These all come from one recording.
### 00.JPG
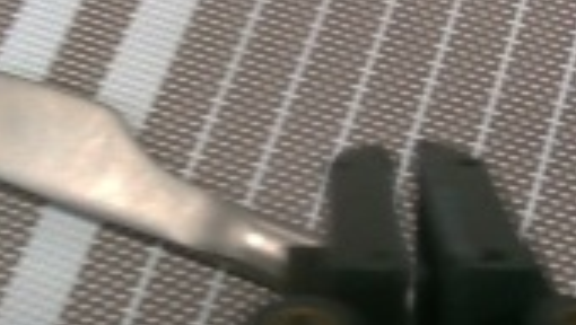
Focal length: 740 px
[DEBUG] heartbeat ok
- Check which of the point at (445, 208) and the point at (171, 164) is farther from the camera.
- the point at (171, 164)
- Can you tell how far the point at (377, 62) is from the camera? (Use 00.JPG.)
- around 0.147 meters
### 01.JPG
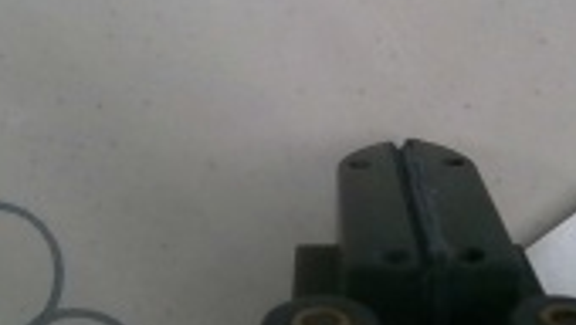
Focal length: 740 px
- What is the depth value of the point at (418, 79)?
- around 0.113 meters
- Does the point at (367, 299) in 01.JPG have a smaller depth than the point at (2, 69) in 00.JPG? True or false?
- true
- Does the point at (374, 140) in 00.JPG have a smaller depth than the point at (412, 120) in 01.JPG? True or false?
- false
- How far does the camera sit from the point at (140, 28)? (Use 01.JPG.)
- around 0.120 meters
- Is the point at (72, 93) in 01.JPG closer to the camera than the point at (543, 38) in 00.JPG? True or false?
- true
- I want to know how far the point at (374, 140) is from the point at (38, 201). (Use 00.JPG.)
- around 0.065 meters
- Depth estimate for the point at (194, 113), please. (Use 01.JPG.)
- around 0.118 meters
